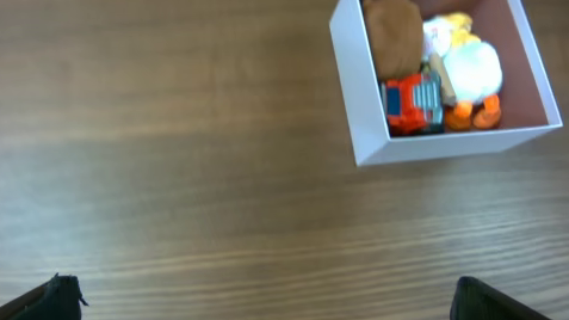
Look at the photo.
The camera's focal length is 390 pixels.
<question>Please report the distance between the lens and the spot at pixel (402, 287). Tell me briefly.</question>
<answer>0.422 metres, roughly.</answer>
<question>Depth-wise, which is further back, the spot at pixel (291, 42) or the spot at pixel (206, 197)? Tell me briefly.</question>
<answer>Probably the spot at pixel (291, 42).</answer>
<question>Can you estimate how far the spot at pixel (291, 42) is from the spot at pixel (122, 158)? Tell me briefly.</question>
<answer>Around 0.244 metres, point to point.</answer>
